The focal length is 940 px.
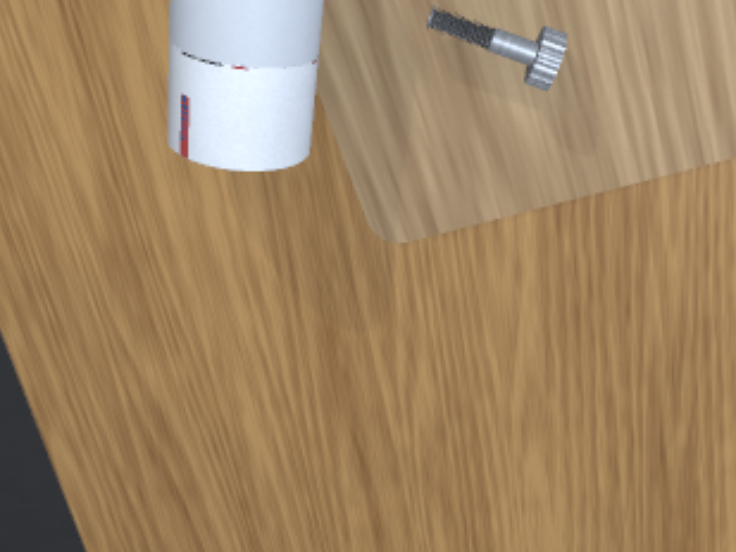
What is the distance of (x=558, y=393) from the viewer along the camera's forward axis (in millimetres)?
277

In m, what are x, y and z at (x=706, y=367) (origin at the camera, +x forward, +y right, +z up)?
(0.267, 0.099, -0.027)

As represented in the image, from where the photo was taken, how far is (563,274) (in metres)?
0.26

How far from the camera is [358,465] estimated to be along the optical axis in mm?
298

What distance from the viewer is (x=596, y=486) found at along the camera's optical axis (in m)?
0.29

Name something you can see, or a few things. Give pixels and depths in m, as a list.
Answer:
- battery (244,13): 0.201 m
- bolt (510,46): 0.219 m

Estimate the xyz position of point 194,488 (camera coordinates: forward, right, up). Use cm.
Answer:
(30.9, -5.4, -6.7)

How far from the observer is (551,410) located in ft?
0.92

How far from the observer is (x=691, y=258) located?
251 mm

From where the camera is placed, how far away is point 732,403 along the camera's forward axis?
0.891 ft

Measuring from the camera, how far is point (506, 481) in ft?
0.97
